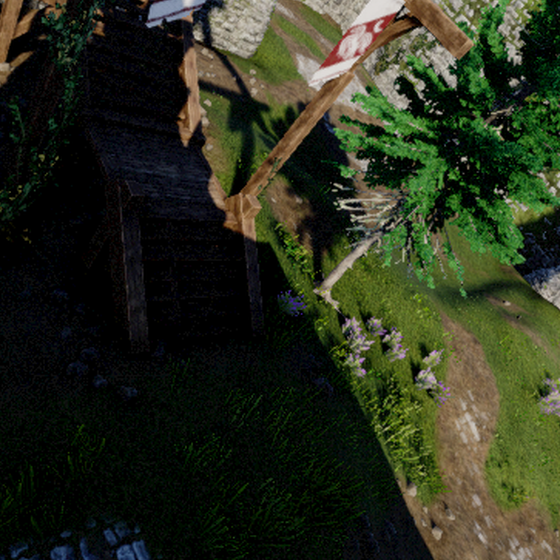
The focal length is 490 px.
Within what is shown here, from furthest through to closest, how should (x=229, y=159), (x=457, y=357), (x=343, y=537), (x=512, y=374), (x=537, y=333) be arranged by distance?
(x=537, y=333)
(x=512, y=374)
(x=457, y=357)
(x=229, y=159)
(x=343, y=537)

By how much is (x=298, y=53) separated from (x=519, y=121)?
19209mm

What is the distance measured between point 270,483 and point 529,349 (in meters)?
16.3

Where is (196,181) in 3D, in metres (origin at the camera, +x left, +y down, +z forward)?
(1.97, -2.27, 11.16)

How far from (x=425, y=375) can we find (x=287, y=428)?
284 inches

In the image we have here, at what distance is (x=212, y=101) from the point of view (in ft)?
57.5

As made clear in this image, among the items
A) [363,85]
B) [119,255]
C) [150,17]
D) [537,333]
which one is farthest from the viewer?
[363,85]

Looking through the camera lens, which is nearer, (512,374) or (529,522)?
(529,522)

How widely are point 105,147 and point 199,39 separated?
14.5m

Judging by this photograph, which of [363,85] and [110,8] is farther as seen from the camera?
[363,85]

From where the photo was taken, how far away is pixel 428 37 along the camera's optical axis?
108 feet

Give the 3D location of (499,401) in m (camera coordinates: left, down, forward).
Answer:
(-7.06, 3.99, 17.03)

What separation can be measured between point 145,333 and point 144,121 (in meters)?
5.22

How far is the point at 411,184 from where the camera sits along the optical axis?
9995 mm

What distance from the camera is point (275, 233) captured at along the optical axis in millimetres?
14031

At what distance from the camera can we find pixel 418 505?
12.0m

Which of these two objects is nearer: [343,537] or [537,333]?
[343,537]

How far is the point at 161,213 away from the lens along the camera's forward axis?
31.2 ft

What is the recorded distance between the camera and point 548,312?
78.2ft

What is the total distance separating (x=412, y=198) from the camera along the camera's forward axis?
12.7m

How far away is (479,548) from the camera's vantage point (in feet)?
41.8

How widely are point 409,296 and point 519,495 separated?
6661mm

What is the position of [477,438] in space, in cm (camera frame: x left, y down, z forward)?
(-579, 475, 1546)
